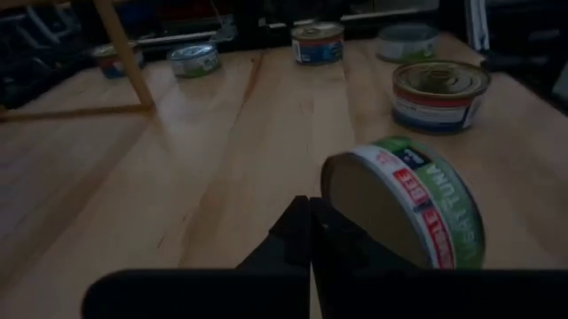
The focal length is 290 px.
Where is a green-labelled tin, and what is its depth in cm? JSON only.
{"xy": [393, 186], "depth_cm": 11.0}
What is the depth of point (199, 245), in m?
0.204
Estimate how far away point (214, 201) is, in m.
0.237
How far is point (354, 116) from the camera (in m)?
0.314
